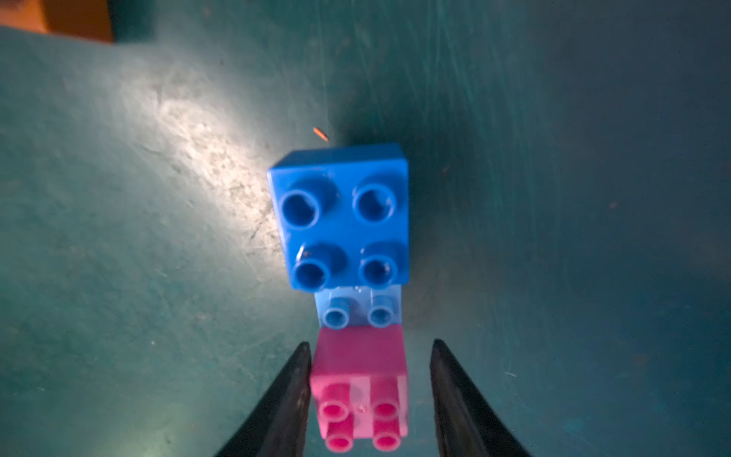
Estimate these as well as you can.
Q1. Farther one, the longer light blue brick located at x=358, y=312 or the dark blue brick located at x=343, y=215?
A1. the longer light blue brick

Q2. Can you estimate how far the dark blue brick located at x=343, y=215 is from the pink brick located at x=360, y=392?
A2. 0.057 m

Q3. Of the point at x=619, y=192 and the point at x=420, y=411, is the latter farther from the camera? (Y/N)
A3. Y

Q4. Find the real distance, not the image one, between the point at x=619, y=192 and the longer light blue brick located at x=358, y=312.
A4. 0.109 m

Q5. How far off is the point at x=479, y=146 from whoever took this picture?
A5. 0.093 m

